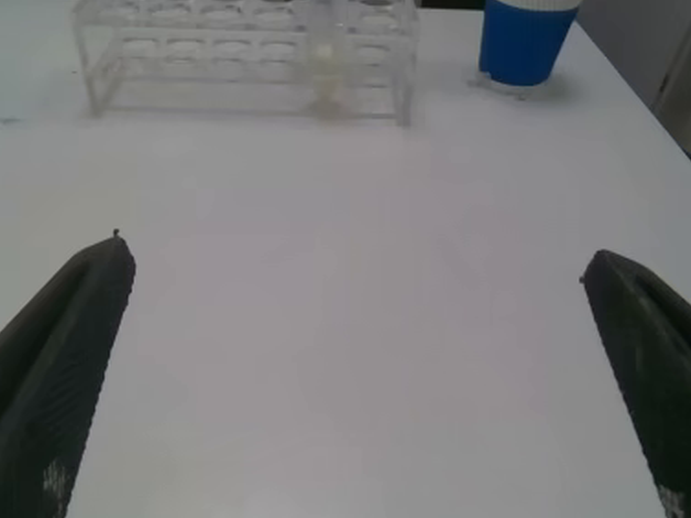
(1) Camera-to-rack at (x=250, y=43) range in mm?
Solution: 425 mm.
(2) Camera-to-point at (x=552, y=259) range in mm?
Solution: 346 mm.
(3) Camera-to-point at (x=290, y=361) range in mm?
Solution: 279 mm.
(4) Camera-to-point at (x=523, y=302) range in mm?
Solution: 318 mm.
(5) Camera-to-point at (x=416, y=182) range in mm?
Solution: 395 mm.
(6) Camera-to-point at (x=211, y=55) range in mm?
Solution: 433 mm.
